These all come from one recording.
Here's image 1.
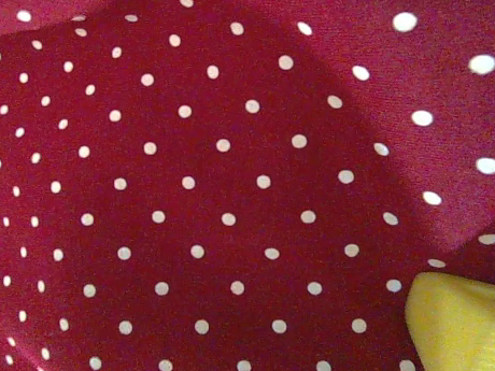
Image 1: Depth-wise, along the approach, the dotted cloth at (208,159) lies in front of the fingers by 1.1 inches.
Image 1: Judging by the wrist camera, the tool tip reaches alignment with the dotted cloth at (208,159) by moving up.
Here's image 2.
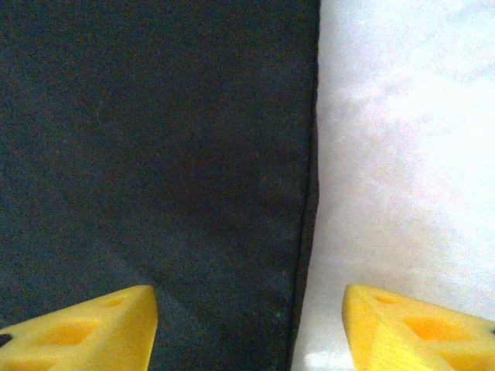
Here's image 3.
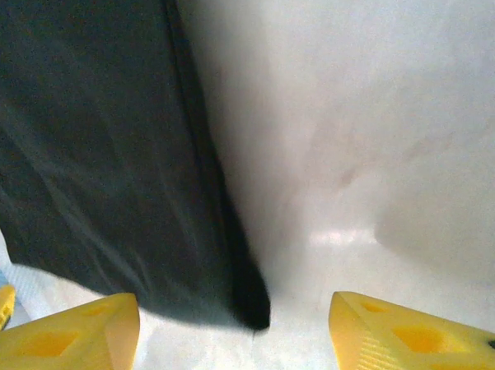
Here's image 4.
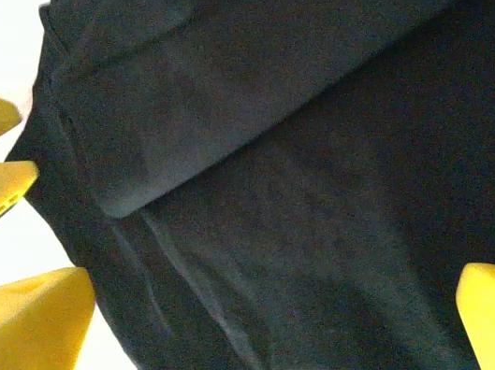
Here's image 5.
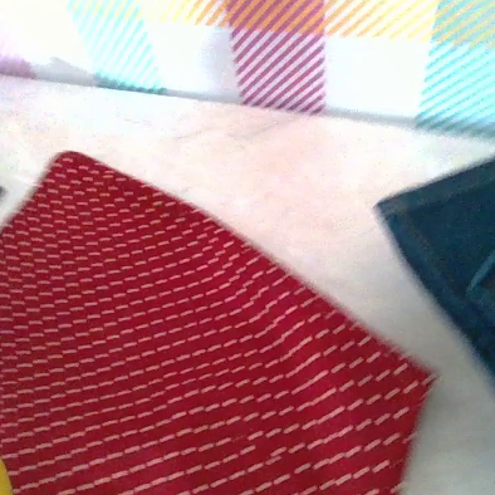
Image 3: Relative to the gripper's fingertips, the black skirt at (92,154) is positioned 2.8 inches to the left, 0.6 inches up and 3.5 inches forward.
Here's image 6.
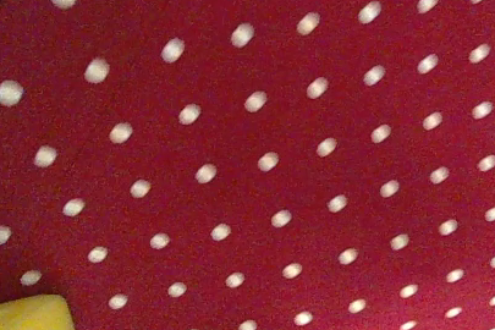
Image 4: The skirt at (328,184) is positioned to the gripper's right.
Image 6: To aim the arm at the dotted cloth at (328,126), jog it 0.1 inches to the right and 1.4 inches up.
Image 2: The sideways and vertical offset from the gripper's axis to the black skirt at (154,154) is 1.5 inches to the left and 1.2 inches up.
